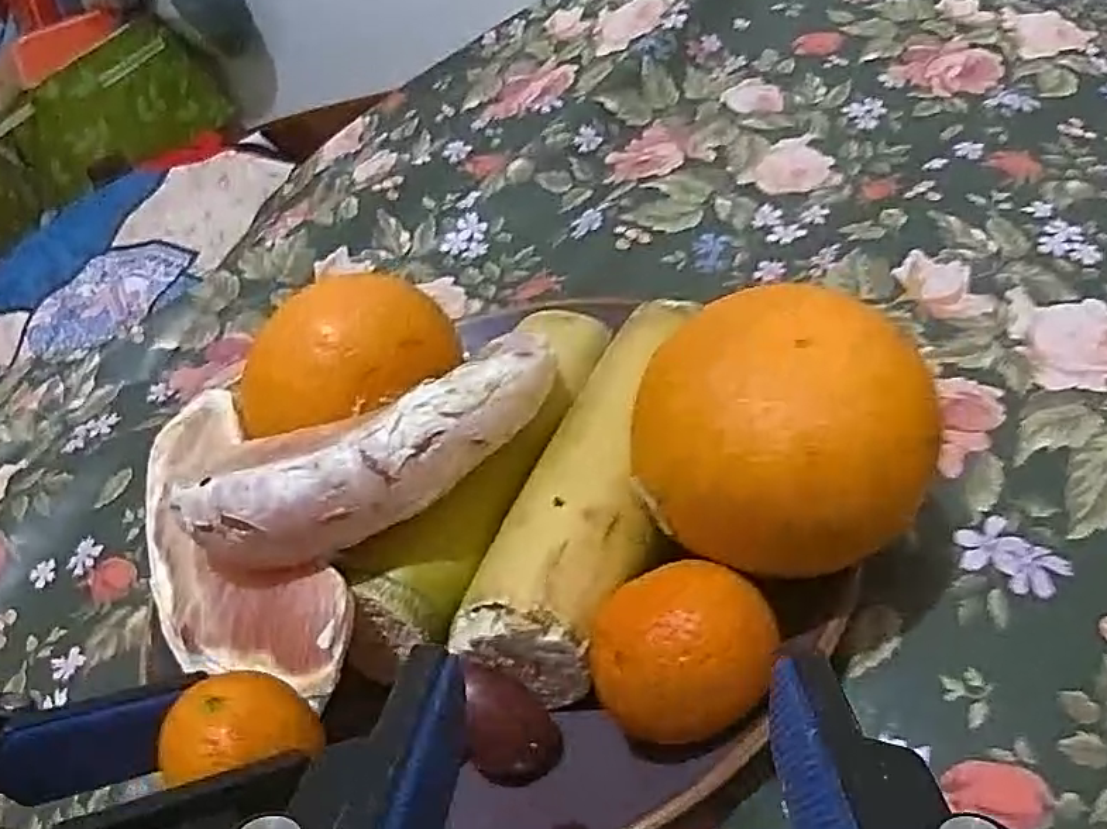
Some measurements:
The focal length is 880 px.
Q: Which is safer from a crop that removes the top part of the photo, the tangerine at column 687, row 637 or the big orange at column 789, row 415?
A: The tangerine
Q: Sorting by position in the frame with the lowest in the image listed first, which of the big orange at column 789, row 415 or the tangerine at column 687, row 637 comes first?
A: The tangerine
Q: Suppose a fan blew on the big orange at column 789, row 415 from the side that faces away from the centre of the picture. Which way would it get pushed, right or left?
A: Left
